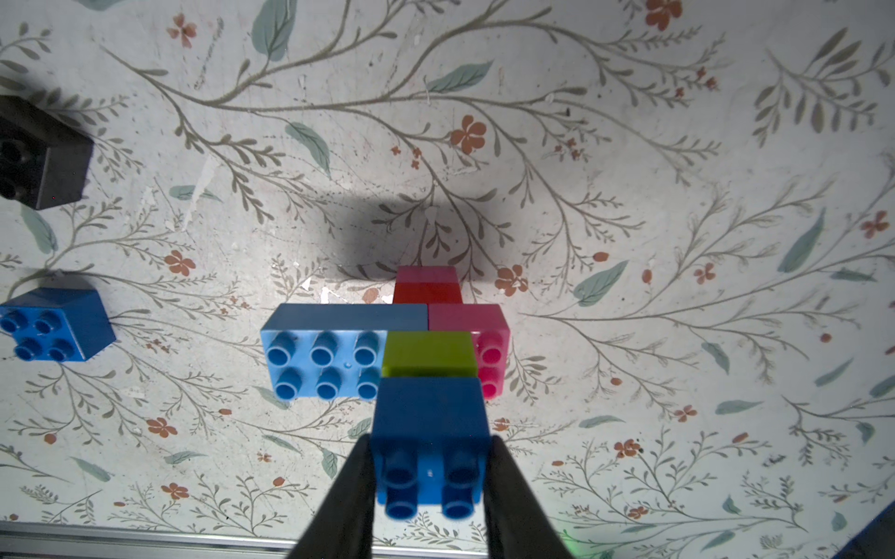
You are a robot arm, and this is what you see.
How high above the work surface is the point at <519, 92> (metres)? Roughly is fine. about 0.00 m
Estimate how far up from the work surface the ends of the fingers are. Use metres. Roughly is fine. about 0.09 m
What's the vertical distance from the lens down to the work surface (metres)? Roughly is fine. about 0.16 m
